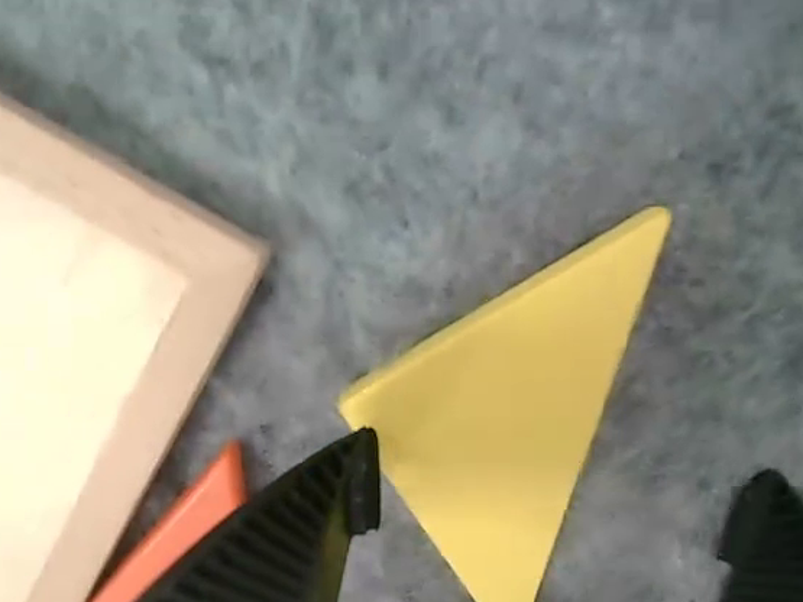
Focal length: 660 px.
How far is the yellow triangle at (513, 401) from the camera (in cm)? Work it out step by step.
Actual size: about 4.4 cm
Edges: (398, 359), (595, 431)
Size in pixels = sqrt((595 - 398)^2 + (431 - 359)^2) = 210 px
Distance = focal length * actual size / size in pixels = 660 * 4.4 / 210 = 13.8 cm
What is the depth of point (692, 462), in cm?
14.5
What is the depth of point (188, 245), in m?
0.12
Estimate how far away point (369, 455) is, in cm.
11.6
